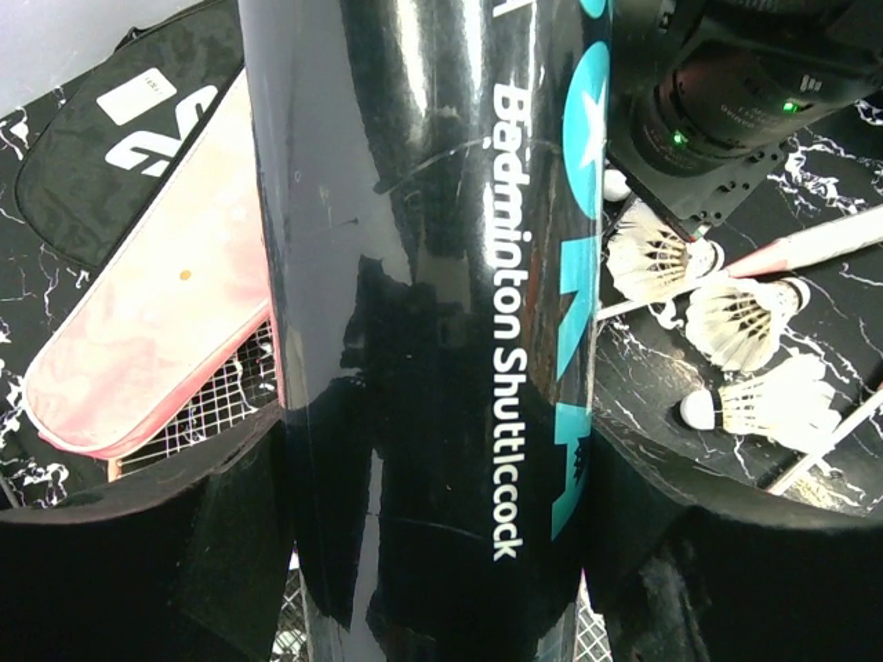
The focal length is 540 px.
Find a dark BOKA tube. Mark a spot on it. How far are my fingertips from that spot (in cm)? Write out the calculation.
Where the fingertips would meet: at (436, 406), depth ~ 14.9 cm
Dark BOKA tube: at (431, 130), depth ~ 7.7 cm
Forward = object depth - fingertip depth = 7.7 - 14.9 = -7.2 cm
Right of the fingertips ~ 0.0 cm
Down from the fingertips ~ -4.9 cm
Distance = sqrt(forward**2 + right**2 + down**2) = sqrt((-7.2)**2 + 0.0**2 + (-4.9)**2) = 8.7 cm
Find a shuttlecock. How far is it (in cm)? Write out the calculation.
Pixel: (651, 262)
Opposite edges: (613, 238), (689, 280)
Size in pixels = sqrt((689 - 613)**2 + (280 - 238)**2) = 87 px
Physical size ~ 6.0 cm
Depth = focal length * physical size / size in pixels = 540 * 6.0 / 87 = 37.2 cm
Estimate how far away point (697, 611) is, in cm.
7.1
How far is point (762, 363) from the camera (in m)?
0.360
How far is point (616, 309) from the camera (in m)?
0.387
